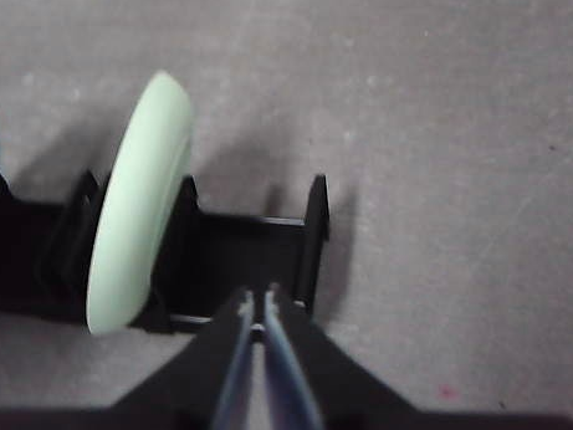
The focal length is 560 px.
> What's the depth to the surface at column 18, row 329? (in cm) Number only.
47.8
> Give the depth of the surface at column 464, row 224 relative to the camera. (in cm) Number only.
49.8
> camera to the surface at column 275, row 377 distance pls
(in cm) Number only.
11.2
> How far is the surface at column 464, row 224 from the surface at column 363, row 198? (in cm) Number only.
9.1
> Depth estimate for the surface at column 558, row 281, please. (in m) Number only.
0.458
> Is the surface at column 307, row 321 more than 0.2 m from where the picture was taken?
No
